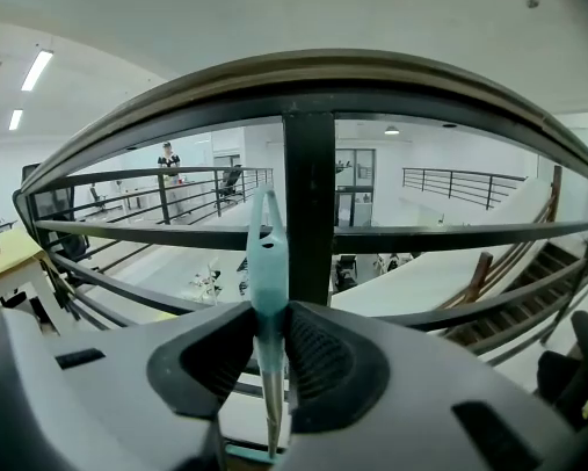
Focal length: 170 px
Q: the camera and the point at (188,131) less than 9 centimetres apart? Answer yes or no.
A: No
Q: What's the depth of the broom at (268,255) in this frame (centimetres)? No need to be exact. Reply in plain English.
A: The depth of the broom at (268,255) is 9 centimetres.
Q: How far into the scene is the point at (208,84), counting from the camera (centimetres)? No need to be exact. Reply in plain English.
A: Measured from the camera, the point at (208,84) is 15 centimetres away.
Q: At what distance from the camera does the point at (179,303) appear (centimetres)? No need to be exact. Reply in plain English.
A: The depth of the point at (179,303) is 33 centimetres.
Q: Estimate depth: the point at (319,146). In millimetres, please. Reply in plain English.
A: Along the camera's viewing axis, the point at (319,146) is 187 millimetres out.
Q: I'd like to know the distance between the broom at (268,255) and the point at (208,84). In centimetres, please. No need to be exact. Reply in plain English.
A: Measured point to point, the broom at (268,255) and the point at (208,84) are 22 centimetres apart.
